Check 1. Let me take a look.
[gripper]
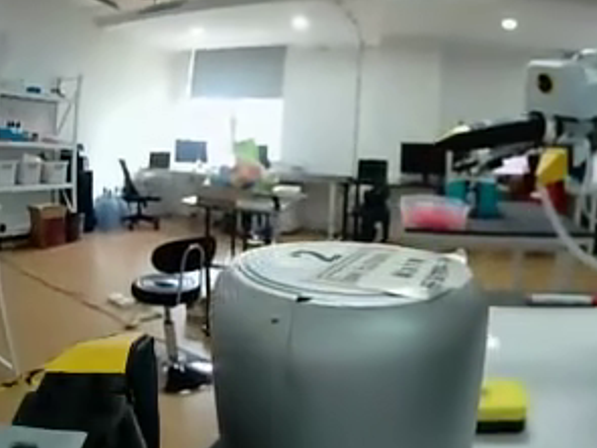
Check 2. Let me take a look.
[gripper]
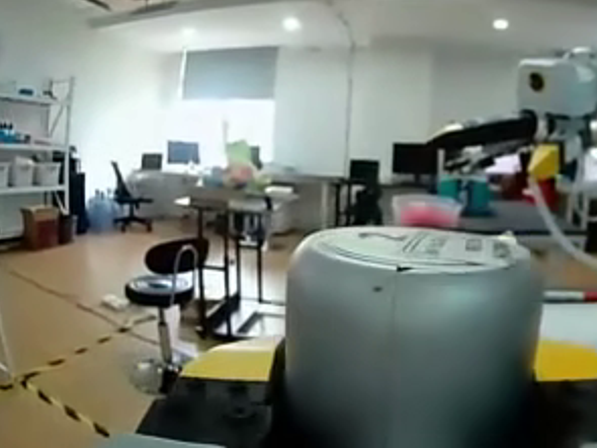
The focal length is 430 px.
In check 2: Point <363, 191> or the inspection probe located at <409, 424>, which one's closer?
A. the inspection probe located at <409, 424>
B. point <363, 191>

A

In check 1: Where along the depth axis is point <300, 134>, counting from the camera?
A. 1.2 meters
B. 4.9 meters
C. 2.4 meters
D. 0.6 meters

B

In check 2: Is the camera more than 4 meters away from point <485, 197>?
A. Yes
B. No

B

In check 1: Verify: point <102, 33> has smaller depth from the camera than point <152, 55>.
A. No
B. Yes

B

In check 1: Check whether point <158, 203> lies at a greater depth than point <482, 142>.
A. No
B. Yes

B

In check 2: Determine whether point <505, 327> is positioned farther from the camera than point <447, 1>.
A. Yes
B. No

B

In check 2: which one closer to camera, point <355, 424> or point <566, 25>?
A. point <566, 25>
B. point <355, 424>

B

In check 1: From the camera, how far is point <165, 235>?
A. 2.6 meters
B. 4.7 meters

B

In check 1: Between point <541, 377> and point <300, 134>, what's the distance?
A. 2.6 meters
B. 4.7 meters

B

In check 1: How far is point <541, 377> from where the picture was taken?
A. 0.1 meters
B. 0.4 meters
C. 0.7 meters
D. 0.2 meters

B

